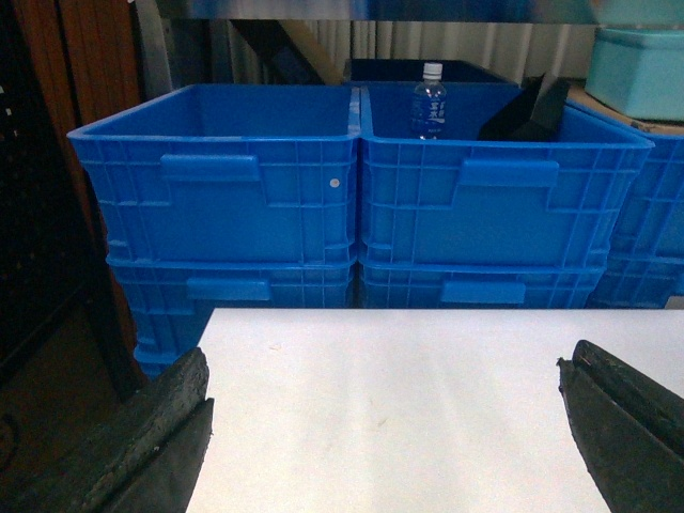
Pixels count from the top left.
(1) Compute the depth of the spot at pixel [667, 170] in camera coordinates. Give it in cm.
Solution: 51.1cm
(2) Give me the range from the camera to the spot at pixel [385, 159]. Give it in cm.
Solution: 47.0cm
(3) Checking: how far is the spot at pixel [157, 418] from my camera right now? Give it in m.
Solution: 0.077m
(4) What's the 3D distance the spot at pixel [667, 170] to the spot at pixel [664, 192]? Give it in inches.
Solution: 1.1in
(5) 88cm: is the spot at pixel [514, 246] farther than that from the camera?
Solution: Nope
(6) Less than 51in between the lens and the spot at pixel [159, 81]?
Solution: Yep
